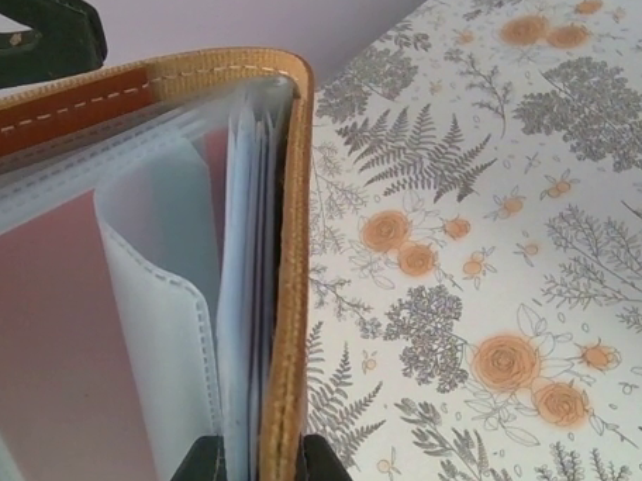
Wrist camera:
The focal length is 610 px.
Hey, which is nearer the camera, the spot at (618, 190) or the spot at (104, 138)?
spot at (104, 138)
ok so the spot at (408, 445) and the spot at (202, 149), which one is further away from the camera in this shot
spot at (408, 445)
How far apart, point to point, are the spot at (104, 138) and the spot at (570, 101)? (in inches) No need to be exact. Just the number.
19
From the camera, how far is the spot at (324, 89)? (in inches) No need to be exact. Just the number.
25
